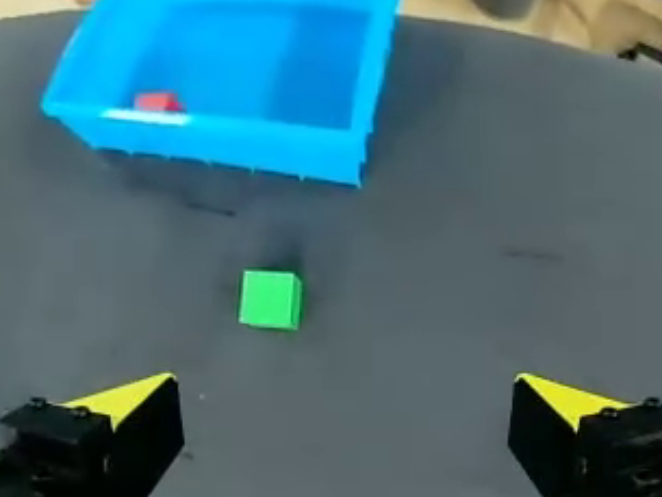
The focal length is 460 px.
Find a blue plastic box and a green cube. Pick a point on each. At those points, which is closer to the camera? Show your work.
Blue plastic box: at (263, 31), depth ~ 33.6 cm
Green cube: at (272, 296), depth ~ 24.4 cm
Compare the depths: 24.4 < 33.6
Closer to the camera: green cube
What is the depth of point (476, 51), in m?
0.325
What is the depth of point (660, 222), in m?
0.277
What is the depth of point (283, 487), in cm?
23.5
